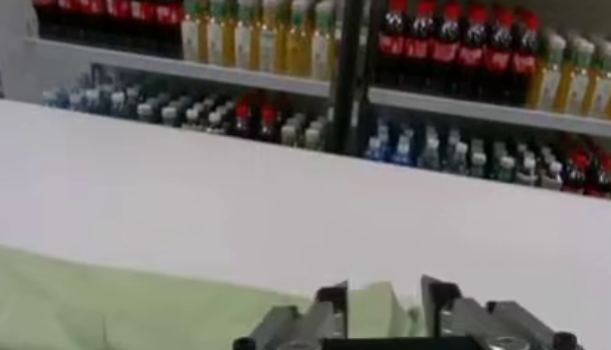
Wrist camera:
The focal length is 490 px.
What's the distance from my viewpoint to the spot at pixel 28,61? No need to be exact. It's about 155 centimetres away.
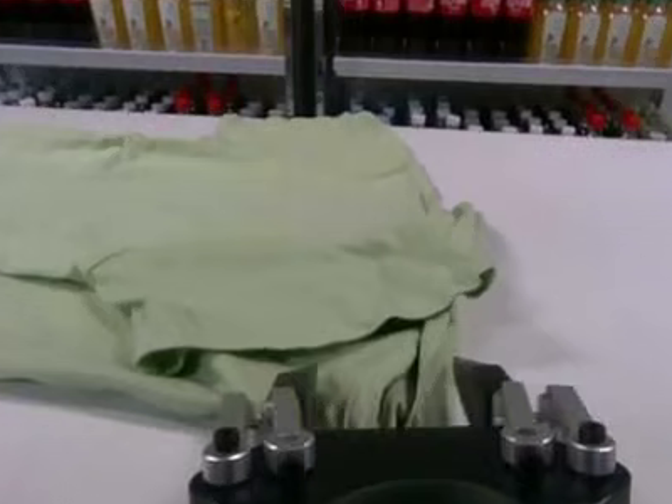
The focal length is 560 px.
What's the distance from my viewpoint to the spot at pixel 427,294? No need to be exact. It's about 30 centimetres away.
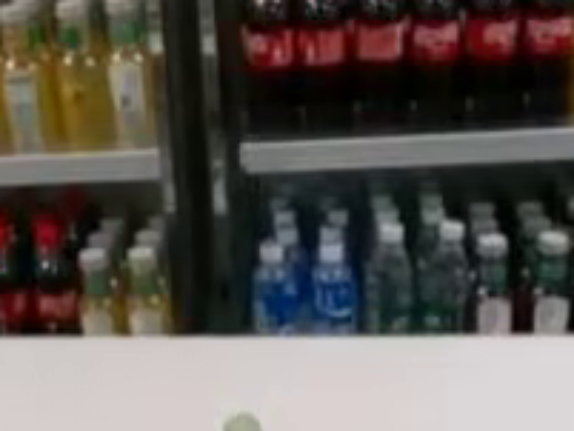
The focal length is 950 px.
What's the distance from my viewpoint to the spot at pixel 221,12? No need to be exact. It's about 120 centimetres away.
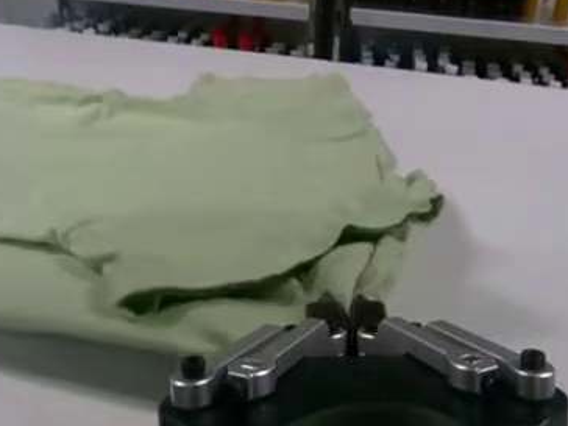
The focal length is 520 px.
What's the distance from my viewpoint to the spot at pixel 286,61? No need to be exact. It's about 65 centimetres away.
